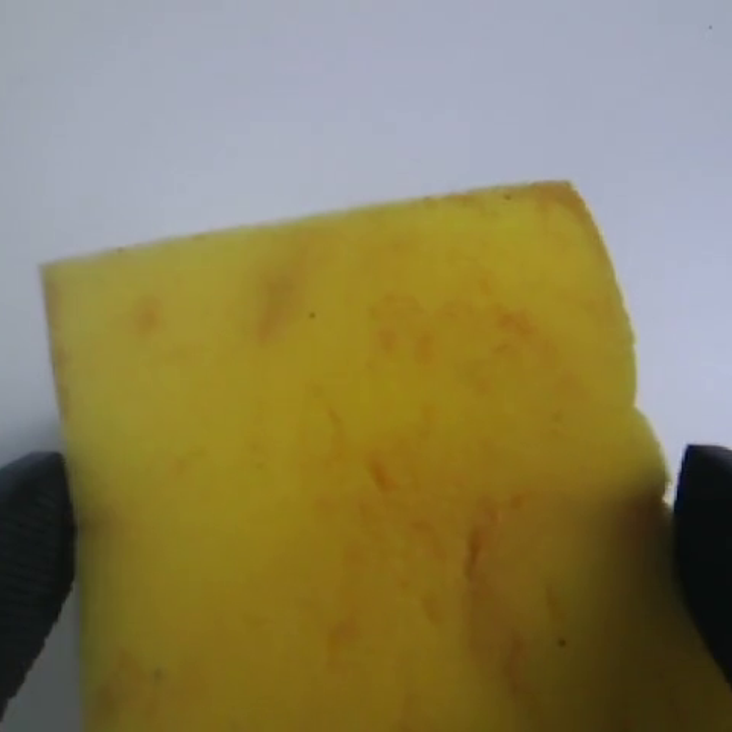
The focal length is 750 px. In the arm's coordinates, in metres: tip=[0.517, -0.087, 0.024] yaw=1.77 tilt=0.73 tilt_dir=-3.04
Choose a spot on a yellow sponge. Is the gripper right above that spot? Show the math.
Yellow sponge: at (359, 459)
Spot straight below the gripper: (380, 532)
Offset right in the picture ~ -0.004 m
Offset up in the picture ~ 0.011 m
Picture right, in the arm's axes = (cos(yaw), sin(yaw)) = (cos(1.77), sin(1.77)) = (-0.198, 0.980)
Picture up, in the arm's axes = (-sin(yaw), cos(yaw)) = (-0.980, -0.198)
Move = offset right * picture right + offset up * picture up = -0.004 * (-0.198, 0.980) + 0.011 * (-0.980, -0.198) = (-0.010, -0.006) m
Goal = tip + move = (0.517, -0.087) + (-0.010, -0.006) = (0.507, -0.093) m
Distance to move = sqrt((-0.010)**2 + (-0.006)**2) = 0.012 m
Lined up (within 0.02 m)? 0.012 < 0.02, so yes
